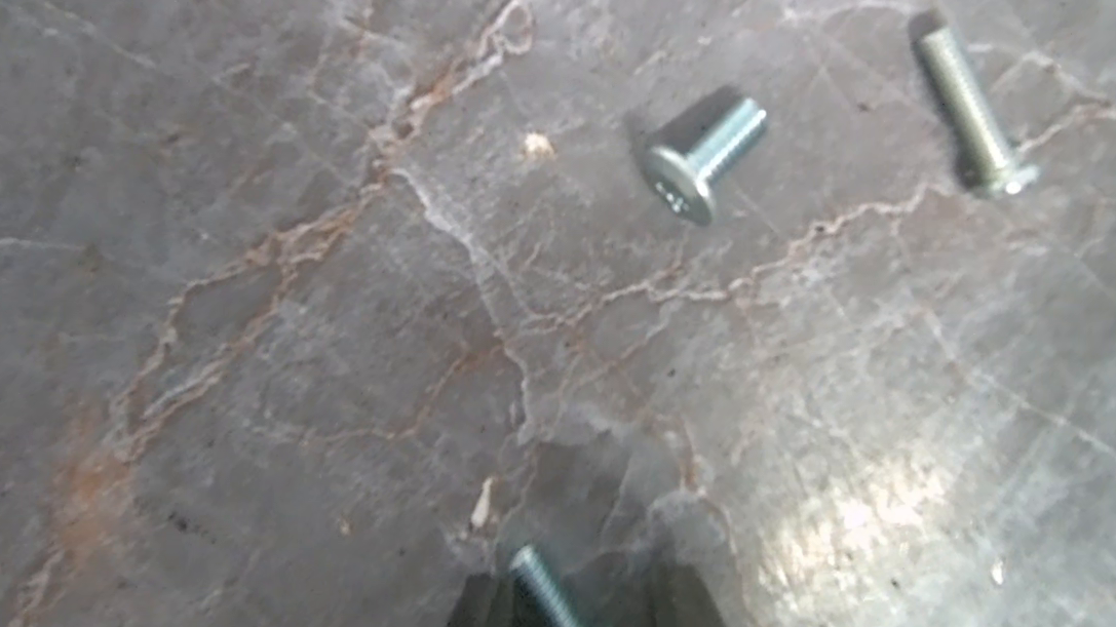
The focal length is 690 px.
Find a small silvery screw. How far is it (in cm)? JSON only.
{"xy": [1002, 178], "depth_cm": 8.9}
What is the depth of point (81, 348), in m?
0.10
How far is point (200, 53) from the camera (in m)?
0.09
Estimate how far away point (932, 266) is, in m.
0.09
